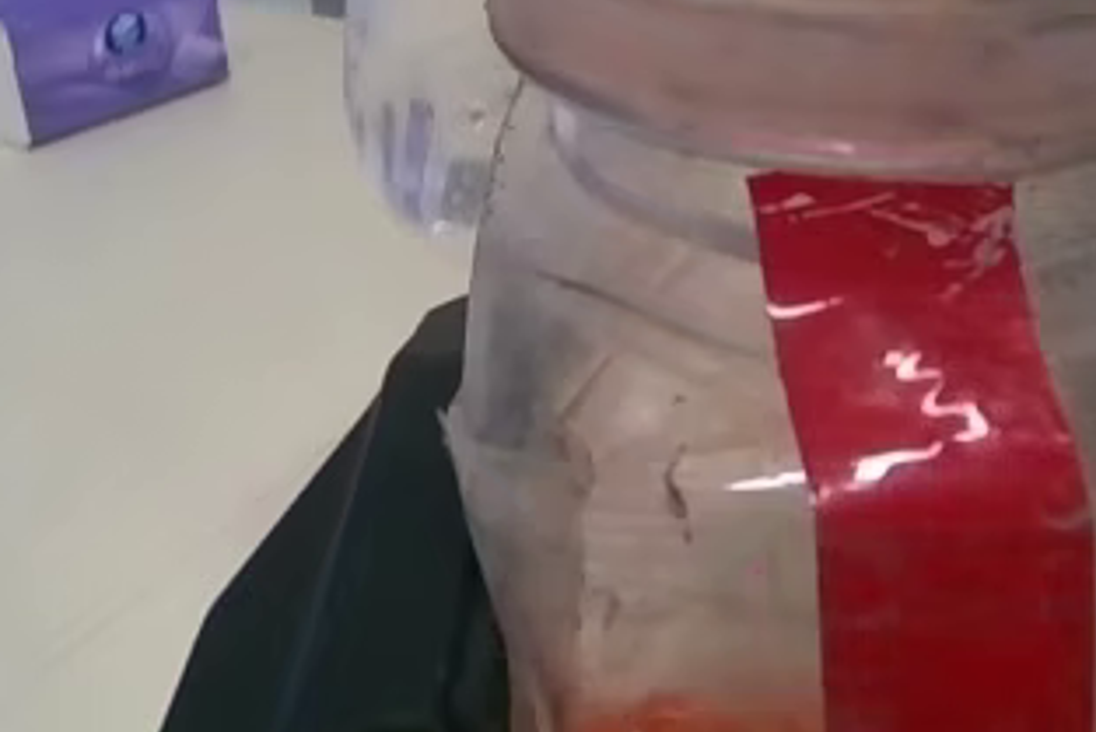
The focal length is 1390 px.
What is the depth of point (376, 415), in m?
0.075
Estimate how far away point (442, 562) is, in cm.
6.5
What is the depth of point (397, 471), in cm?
7.1
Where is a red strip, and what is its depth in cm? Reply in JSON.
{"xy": [933, 436], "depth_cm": 5.7}
